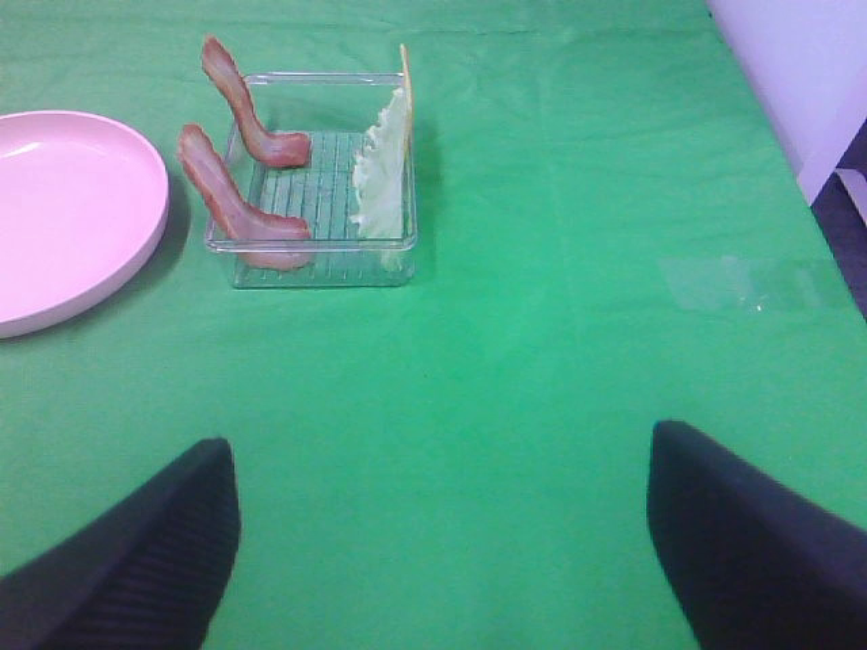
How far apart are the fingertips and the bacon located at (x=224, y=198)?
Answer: around 36.2 centimetres
